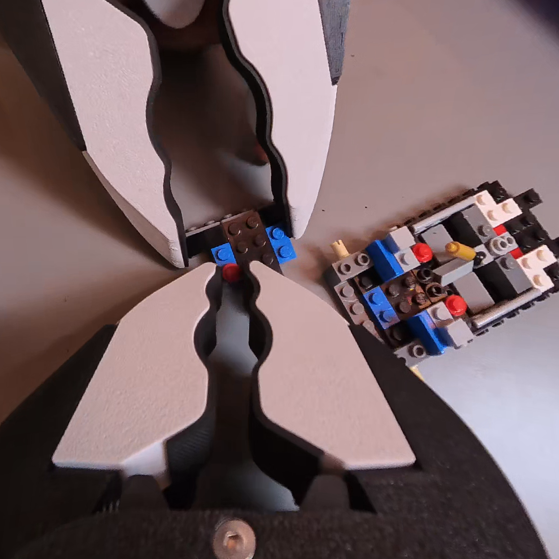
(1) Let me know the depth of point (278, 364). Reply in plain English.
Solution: From where the picture was taken, point (278, 364) is about 0.08 metres away.
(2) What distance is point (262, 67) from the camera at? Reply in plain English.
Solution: The distance between the lens and point (262, 67) is 0.11 metres.
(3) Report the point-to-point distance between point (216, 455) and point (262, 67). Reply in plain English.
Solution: The vector from point (216, 455) to point (262, 67) has a length of 0.13 metres.
